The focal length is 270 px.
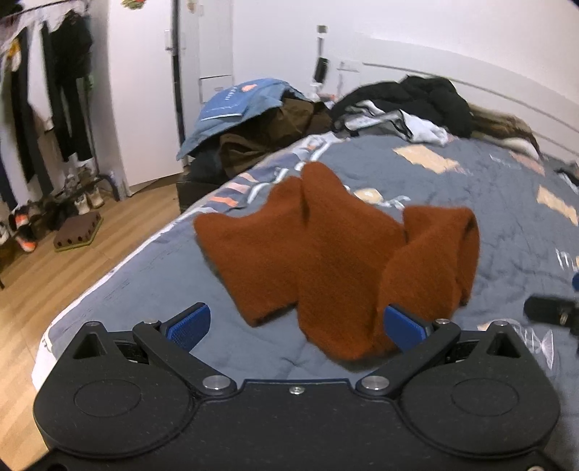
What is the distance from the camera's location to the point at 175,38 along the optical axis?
1160 mm

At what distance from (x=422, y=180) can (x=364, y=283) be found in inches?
17.93

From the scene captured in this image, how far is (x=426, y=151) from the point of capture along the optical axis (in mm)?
811

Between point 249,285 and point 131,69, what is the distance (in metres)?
1.545

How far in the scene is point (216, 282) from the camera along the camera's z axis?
0.315m

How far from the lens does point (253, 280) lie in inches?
11.11

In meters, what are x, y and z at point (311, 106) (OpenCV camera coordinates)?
(0.061, -0.561, 1.060)

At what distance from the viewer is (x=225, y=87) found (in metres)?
1.942

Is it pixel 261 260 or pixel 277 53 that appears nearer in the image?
pixel 261 260

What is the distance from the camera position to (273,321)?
10.78 inches

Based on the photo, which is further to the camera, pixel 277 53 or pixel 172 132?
pixel 277 53

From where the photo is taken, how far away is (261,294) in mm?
276

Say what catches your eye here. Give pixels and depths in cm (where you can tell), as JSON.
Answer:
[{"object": "bed", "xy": [488, 225], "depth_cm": 44.4}, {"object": "clothes rack", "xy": [54, 108]}, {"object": "crumpled brown sweater", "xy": [325, 261], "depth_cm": 27.5}]

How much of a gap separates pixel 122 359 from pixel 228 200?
1.488 ft

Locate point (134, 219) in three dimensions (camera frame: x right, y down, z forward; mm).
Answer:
(-882, -103, 1284)

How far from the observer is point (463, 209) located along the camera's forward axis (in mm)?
287

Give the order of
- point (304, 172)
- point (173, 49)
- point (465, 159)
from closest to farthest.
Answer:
point (304, 172), point (465, 159), point (173, 49)

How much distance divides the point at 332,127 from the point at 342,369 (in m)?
0.945
